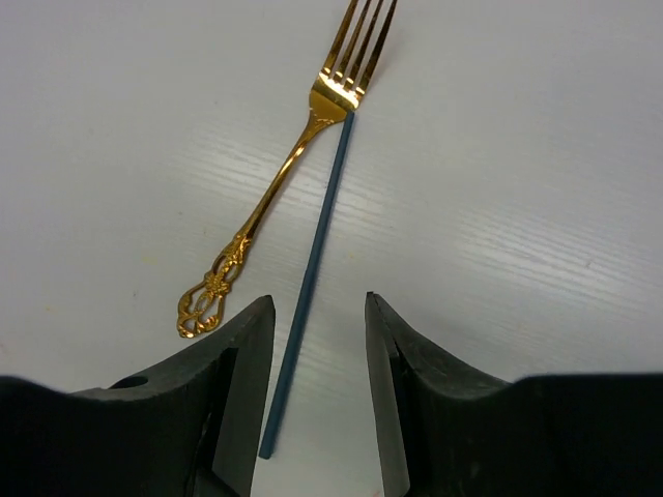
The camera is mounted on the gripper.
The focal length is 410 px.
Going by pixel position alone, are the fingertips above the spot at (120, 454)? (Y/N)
Y.
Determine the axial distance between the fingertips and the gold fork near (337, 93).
Approximately 11.6 cm.
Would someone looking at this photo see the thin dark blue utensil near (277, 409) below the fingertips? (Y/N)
Y.
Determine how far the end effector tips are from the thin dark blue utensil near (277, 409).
Approximately 9.3 cm.
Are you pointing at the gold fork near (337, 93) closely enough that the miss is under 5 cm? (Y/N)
Y.
